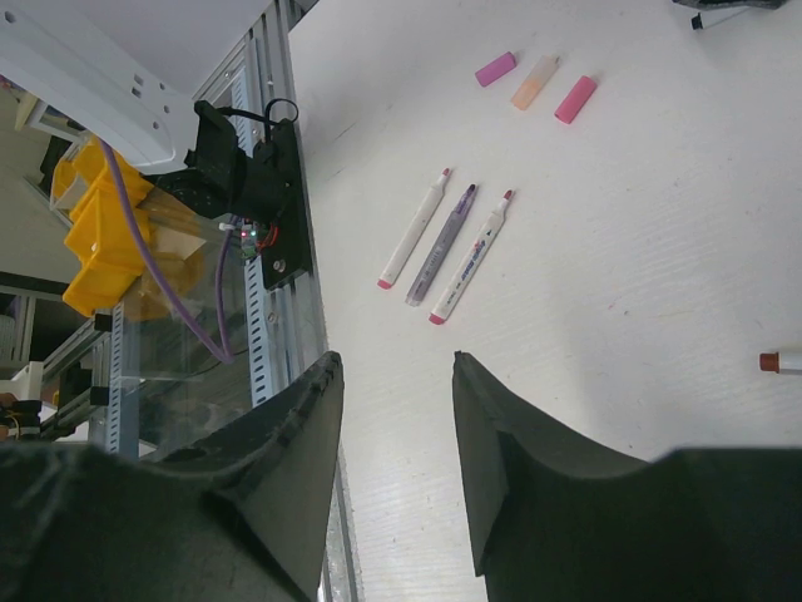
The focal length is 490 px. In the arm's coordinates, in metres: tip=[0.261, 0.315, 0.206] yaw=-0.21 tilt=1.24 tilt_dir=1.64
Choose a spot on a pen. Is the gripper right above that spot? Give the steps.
Pen: pixel (430, 269)
Going straight down, the gripper lands at: (599, 397)
Offset right in the picture ≈ -0.117 m
Offset up in the picture ≈ 0.103 m
Picture right, in the arm's axes = (cos(yaw), sin(yaw)) = (cos(-0.21), sin(-0.21)) = (0.978, -0.208)
Picture up, in the arm's axes = (-sin(yaw), cos(yaw)) = (0.208, 0.978)
Move = offset right × picture right + offset up × picture up = -0.117 × (0.978, -0.208) + 0.103 × (0.208, 0.978) = (-0.093, 0.125) m
Target = tip + move = (0.261, 0.315) + (-0.093, 0.125) = (0.168, 0.440) m
Distance to move = √((-0.093)² + 0.125²) = 0.156 m
Lined up (within 0.02 m)? 0.156 ≥ 0.02, so no
